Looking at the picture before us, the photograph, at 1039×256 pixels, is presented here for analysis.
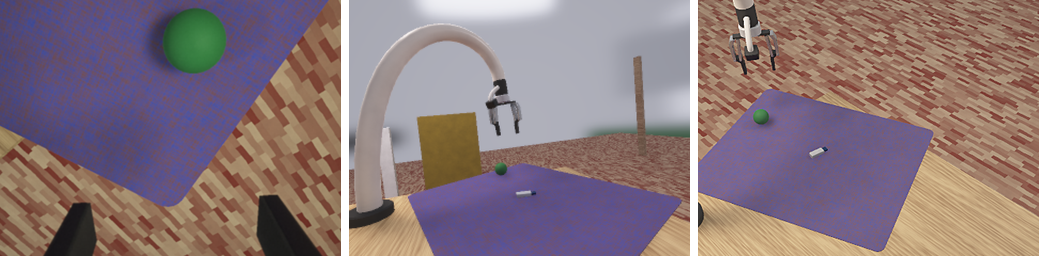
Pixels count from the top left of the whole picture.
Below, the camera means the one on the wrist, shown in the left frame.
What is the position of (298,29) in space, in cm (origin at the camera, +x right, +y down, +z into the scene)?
(9.2, -7.1, 21.8)

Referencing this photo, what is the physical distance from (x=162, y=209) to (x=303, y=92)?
1.919 feet

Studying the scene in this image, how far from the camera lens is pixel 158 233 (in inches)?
42.05

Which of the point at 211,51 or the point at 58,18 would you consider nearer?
the point at 211,51

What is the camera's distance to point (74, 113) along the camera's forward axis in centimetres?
24.8

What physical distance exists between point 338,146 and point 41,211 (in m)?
1.019

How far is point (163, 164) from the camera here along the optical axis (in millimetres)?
264

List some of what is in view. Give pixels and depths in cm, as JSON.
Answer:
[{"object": "ball", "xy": [194, 41], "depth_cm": 18.1}]

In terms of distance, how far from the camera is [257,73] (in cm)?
23.1

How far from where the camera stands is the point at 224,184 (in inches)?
38.53

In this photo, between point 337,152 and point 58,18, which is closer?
point 58,18

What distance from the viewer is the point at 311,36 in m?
0.793

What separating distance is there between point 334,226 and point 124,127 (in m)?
1.036

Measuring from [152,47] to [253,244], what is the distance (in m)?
1.022

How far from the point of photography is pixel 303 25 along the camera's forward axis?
0.710 ft

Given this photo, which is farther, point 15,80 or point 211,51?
point 15,80

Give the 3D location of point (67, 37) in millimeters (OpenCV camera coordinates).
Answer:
(-80, -70, 224)

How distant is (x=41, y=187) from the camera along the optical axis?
3.307 feet
